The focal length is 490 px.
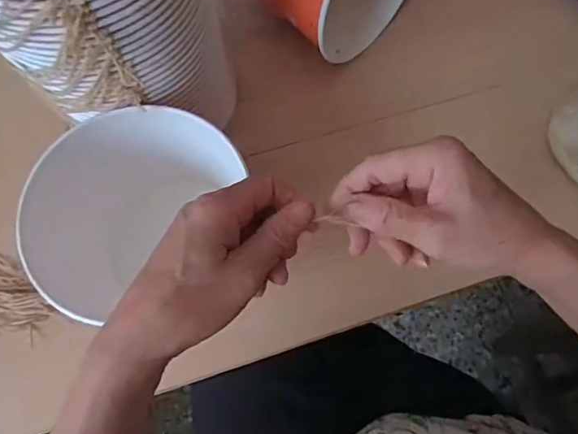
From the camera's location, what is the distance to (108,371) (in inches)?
10.34

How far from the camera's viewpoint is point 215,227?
278 mm

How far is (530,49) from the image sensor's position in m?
0.514

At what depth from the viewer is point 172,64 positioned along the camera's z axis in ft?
1.303

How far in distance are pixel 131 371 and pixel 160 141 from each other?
0.643ft

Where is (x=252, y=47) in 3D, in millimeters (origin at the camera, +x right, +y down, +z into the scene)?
(-38, -185, 526)

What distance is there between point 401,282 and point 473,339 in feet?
2.221

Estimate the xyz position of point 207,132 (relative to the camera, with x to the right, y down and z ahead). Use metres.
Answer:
(-0.061, -0.066, 0.382)

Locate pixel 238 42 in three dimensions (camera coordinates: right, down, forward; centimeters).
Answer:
(-5.3, -18.8, 52.1)

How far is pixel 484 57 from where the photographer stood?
0.522 m

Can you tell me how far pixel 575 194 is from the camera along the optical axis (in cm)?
50.3

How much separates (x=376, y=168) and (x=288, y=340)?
9.25 inches

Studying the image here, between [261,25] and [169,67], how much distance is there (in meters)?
0.173

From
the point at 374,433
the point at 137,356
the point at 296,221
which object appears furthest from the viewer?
the point at 374,433

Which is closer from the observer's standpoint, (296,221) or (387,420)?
(296,221)

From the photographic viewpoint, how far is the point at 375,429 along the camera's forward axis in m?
0.456

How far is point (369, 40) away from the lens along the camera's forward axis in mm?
530

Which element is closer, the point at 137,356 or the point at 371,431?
the point at 137,356

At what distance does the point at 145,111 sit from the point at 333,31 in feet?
0.734

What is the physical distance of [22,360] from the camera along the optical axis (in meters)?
0.467

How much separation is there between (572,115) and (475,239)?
302 millimetres

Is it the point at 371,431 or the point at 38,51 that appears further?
the point at 371,431

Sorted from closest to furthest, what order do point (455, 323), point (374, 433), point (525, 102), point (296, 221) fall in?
point (296, 221) → point (374, 433) → point (525, 102) → point (455, 323)
